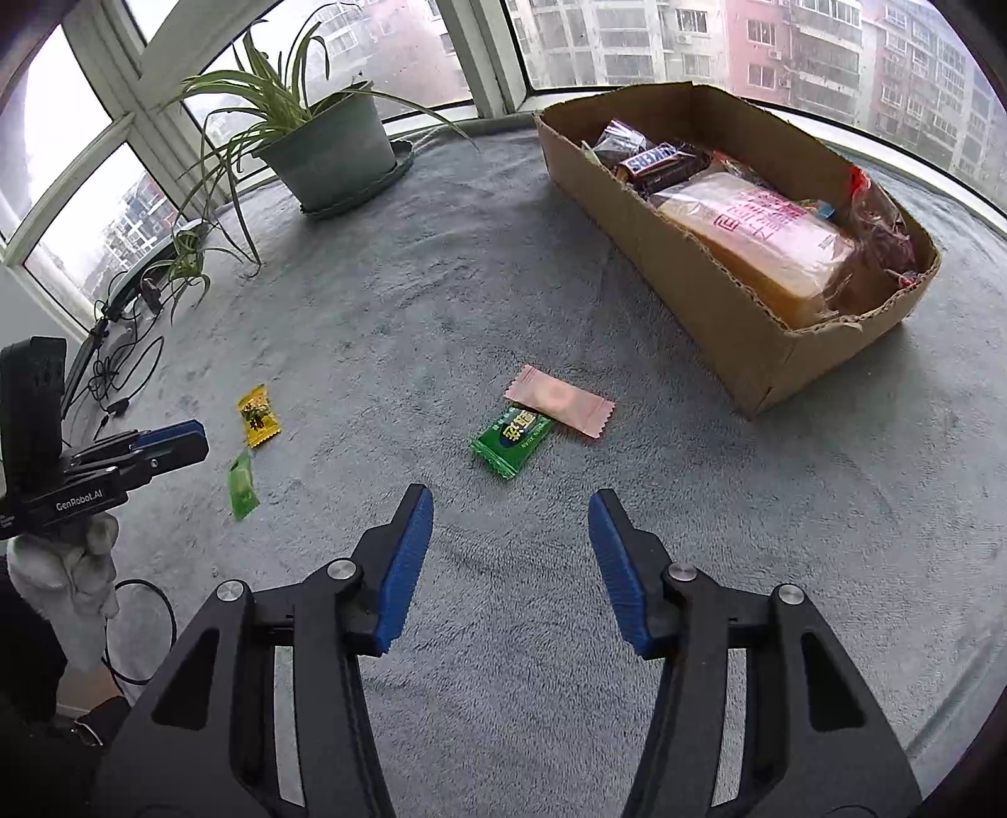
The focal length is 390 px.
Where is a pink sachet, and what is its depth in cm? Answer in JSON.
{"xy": [536, 390], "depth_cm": 18.4}
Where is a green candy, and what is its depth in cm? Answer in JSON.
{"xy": [515, 435], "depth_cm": 17.8}
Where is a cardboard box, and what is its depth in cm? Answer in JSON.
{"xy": [763, 359], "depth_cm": 12.3}
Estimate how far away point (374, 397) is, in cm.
21.7
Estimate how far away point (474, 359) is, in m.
0.21
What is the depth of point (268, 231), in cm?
41.6
